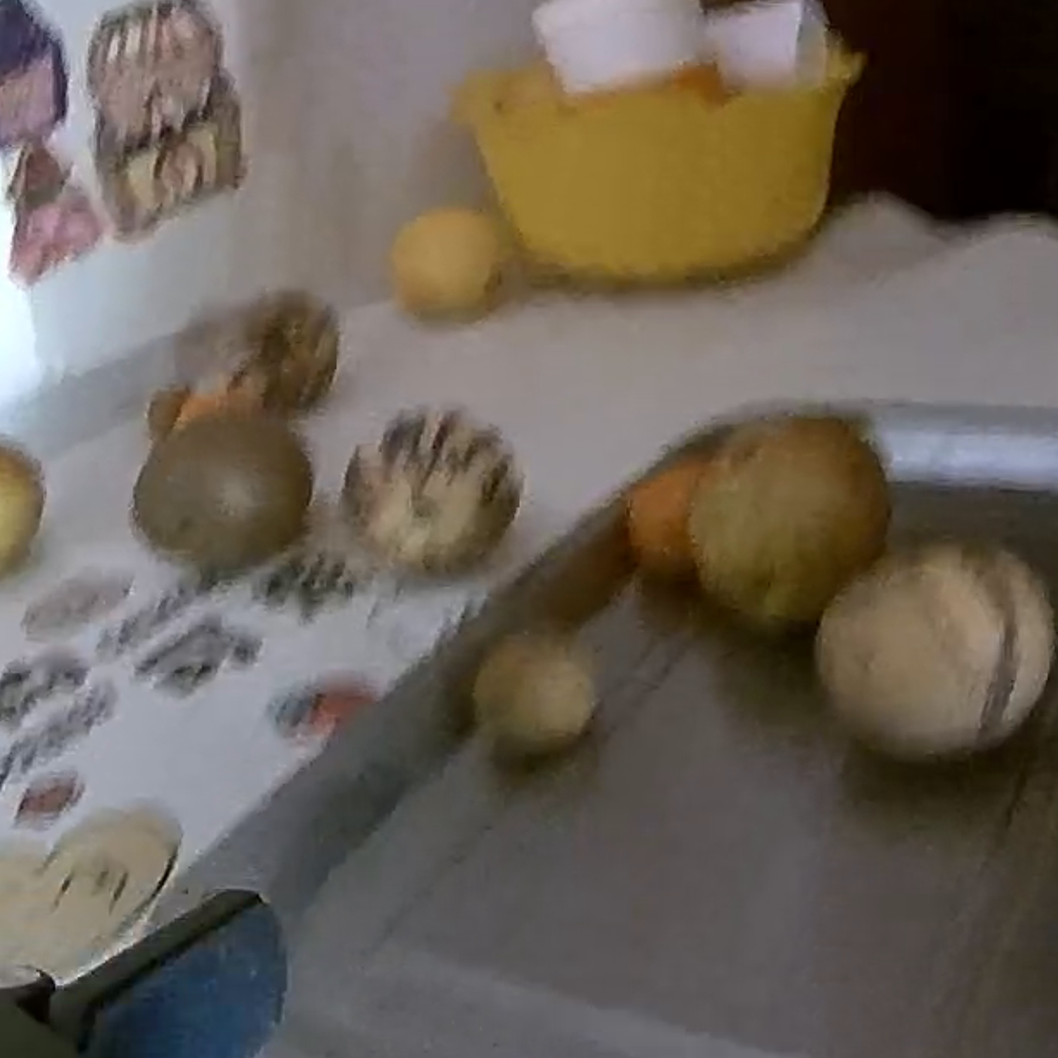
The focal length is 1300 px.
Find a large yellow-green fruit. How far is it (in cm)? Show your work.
Location: (794, 504)
Endpoints: (708, 596), (864, 437)
Span in the image = √((864 - 708)² + (596 - 437)²) = 223 px
Physical span ≈ 5.9 cm
Depth = focal length × physical span / span in the image = 1300 × 5.9 / 223 = 34.4 cm
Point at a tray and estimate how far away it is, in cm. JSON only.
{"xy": [775, 981], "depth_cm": 24.0}
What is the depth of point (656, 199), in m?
0.578
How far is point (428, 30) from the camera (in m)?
0.638
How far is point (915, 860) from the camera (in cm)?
26.5
